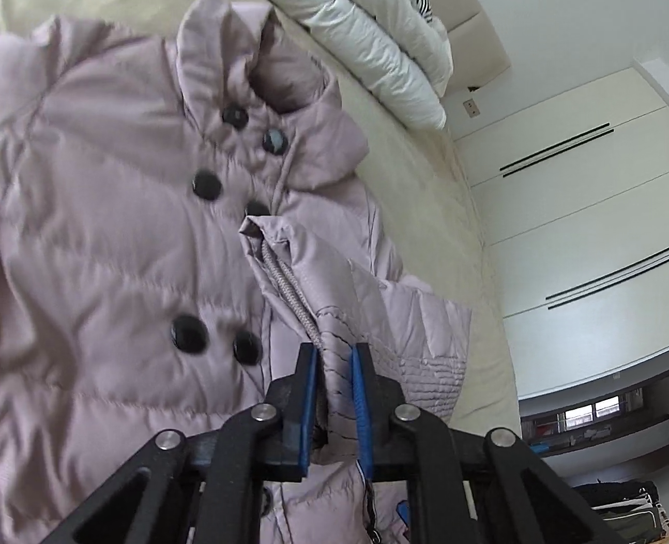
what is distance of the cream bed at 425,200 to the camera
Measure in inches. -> about 29 in
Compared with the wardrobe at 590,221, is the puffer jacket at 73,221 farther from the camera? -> no
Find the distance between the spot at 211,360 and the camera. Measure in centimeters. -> about 19 cm
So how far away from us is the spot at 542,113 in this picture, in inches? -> about 70 in
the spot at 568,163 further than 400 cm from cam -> no
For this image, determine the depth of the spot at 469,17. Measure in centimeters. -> about 119 cm
